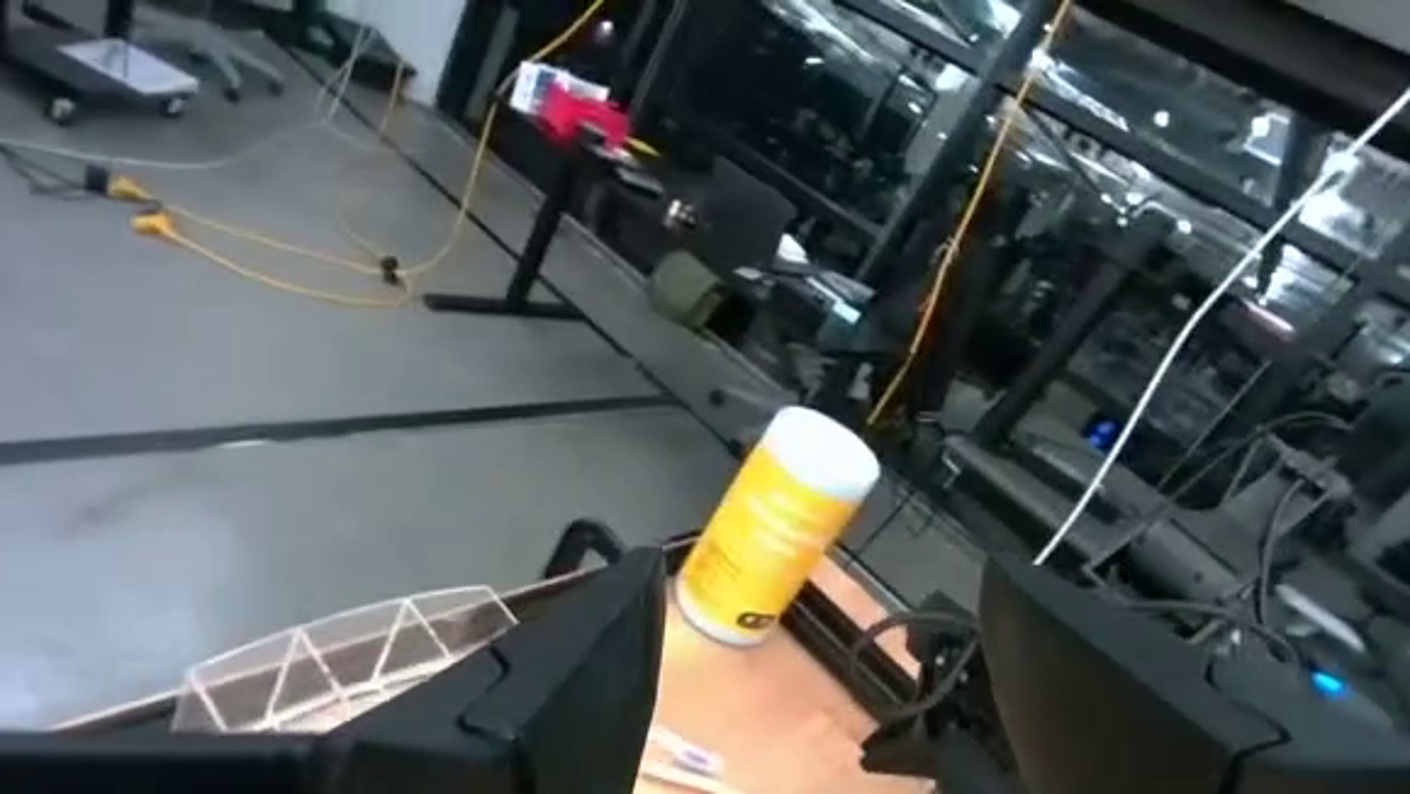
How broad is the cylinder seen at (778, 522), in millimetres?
104 millimetres

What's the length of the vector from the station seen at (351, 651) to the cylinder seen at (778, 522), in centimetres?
35.0 centimetres

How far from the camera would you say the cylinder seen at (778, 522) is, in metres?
0.693 metres

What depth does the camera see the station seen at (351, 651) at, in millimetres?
468 millimetres

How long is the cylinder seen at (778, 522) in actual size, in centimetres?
23.2 centimetres

